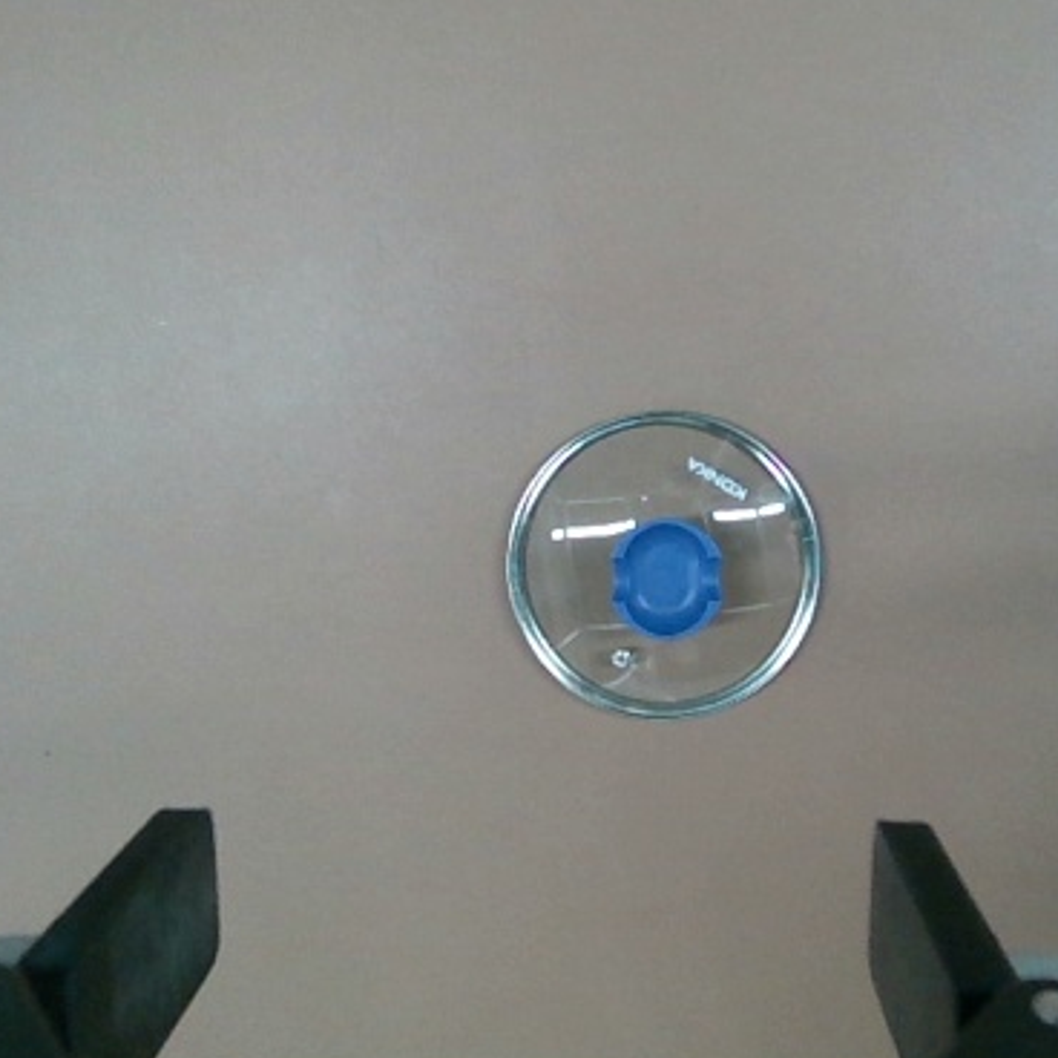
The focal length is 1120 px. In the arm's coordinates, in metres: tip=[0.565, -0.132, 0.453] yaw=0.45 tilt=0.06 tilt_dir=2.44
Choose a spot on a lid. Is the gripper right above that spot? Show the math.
Lid: pixel (665, 564)
Going straight down, the gripper lands at: (618, 560)
Offset right in the picture ≈ 0.023 m
Offset up in the picture ≈ -0.002 m
Picture right, in the arm's axes = (cos(yaw), sin(yaw)) = (cos(0.45), sin(0.45)) = (0.900, 0.435)
Picture up, in the arm's axes = (-sin(yaw), cos(yaw)) = (-0.435, 0.900)
Move = offset right * picture right + offset up * picture up = 0.023 * (0.900, 0.435) + (-0.002) * (-0.435, 0.900) = (0.022, 0.008) m
Target = tip + move = (0.565, -0.132) + (0.022, 0.008) = (0.587, -0.124) m
Length of the move = sqrt(0.022^2 + 0.008^2) = 0.023 m
Lined up (within 0.02 m)? 0.023 >= 0.02, so no
